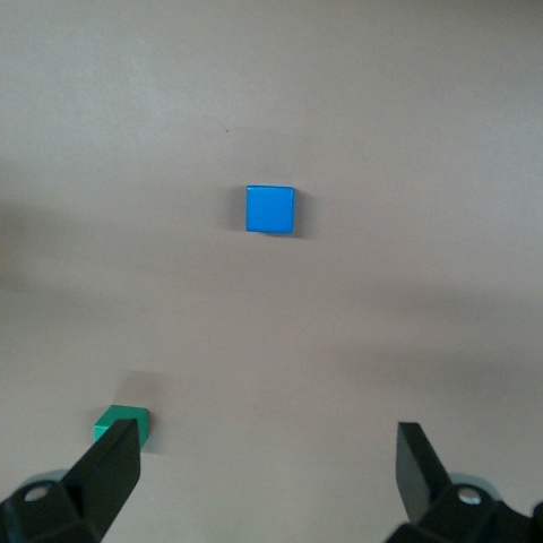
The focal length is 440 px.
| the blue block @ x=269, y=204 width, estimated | 4.9cm |
